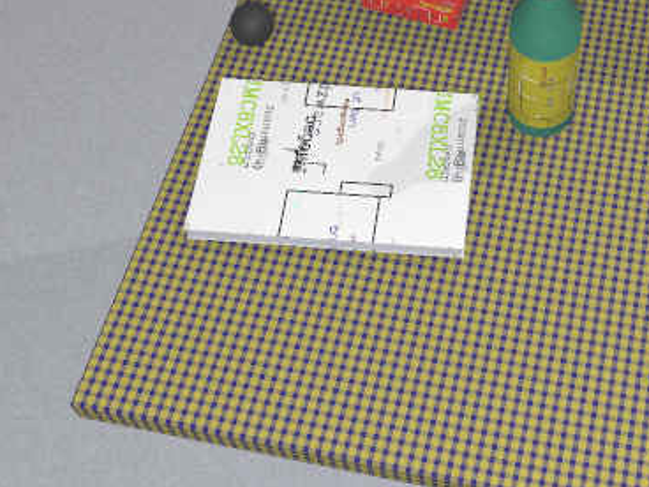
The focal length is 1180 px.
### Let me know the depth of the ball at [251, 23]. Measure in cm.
The camera is 113.4 centimetres from the ball at [251, 23].

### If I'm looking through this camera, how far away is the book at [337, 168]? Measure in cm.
About 106.7 centimetres from the camera.

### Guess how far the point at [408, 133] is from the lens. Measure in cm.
It's 107.8 centimetres away.

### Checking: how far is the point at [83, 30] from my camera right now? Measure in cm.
It's about 228.7 centimetres away.

